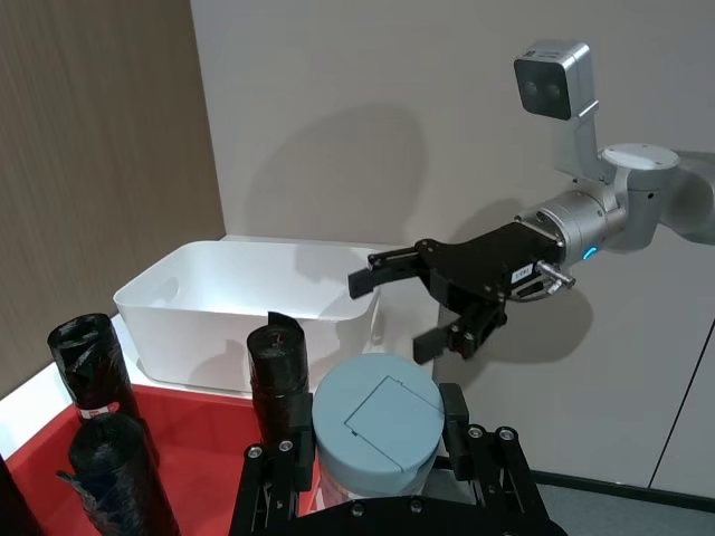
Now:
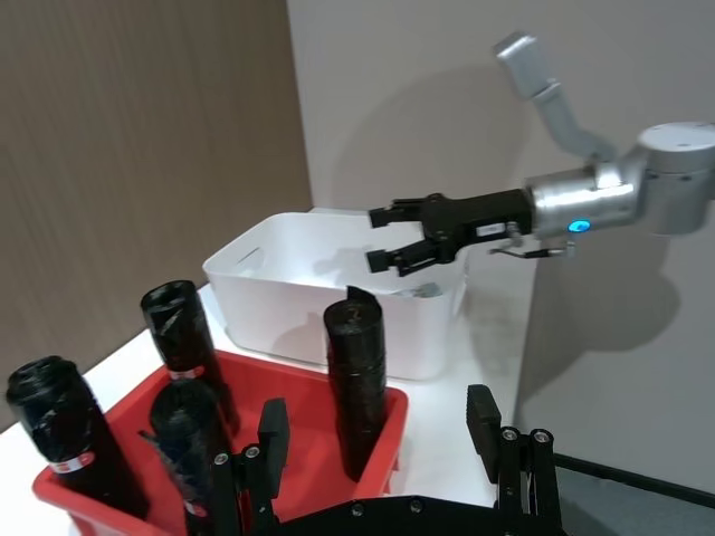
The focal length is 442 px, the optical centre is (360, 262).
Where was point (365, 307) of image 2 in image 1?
[287, 331]
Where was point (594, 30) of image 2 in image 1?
[481, 77]
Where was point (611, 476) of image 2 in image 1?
hidden
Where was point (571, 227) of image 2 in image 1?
moved
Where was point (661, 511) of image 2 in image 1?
[558, 502]
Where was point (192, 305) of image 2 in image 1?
[107, 338]
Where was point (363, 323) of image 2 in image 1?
[286, 346]
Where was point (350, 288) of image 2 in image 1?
[271, 314]
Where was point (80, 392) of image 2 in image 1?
out of view
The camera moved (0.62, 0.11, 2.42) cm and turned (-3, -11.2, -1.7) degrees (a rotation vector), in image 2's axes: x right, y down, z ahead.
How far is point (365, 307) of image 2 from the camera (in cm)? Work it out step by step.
Same point in image 1: (287, 331)
Lens distortion: small
Corrected for the turn = (287, 331) rotated by (3, 11.2, 1.7) degrees = (373, 306)
Shift in x = 373 - 365 = 8 px, too small to triangulate
Depth ~ 32.4 cm
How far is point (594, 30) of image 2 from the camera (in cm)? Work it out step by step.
Same point in image 1: (481, 77)
Lens distortion: small
Corrected for the turn = (481, 77) rotated by (3, 11.2, 1.7) degrees = (592, 38)
Shift in y = 38 - 30 = 8 px, too small to triangulate
Depth ~ 68.6 cm
